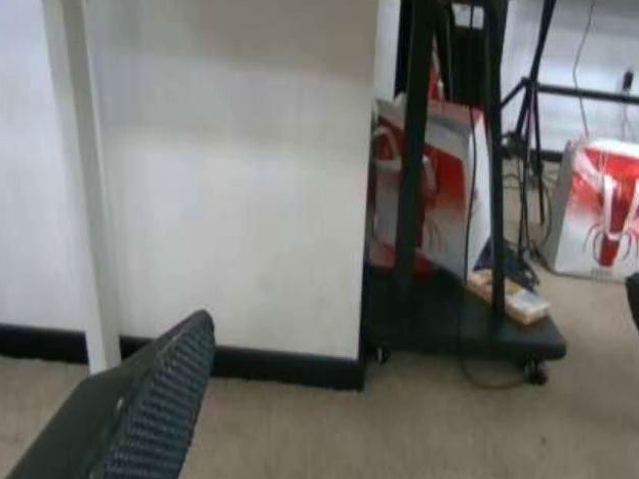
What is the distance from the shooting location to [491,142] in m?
0.925

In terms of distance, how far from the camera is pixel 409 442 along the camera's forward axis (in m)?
0.812

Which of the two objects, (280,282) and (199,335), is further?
(280,282)

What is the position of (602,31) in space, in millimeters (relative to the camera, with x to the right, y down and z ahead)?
(1539, -852, 2572)

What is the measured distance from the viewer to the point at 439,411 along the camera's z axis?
879 millimetres

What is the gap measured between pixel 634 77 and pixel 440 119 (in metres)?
2.267

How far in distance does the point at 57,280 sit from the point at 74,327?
0.237 feet

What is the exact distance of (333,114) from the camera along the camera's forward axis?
0.804 metres

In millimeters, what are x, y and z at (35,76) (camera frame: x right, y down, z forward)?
(-442, -191, 839)

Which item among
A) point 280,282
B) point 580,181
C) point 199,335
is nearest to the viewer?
point 199,335

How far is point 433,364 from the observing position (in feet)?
3.277

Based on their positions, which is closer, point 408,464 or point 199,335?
point 199,335

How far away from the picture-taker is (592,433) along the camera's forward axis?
83.9cm

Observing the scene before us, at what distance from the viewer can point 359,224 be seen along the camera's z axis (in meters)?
0.845

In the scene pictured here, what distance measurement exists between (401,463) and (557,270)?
0.888 meters

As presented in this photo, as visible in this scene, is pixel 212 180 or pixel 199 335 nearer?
pixel 199 335

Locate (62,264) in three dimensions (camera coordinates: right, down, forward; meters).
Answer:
(-0.448, 0.034, 0.926)

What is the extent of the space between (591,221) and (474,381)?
66.8 cm

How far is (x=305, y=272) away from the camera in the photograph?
87.8 cm

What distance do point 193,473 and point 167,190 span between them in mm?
346

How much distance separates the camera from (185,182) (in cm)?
85.7

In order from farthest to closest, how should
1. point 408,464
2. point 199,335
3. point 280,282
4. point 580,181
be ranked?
point 580,181 > point 280,282 > point 408,464 > point 199,335

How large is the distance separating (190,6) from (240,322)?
1.316 ft
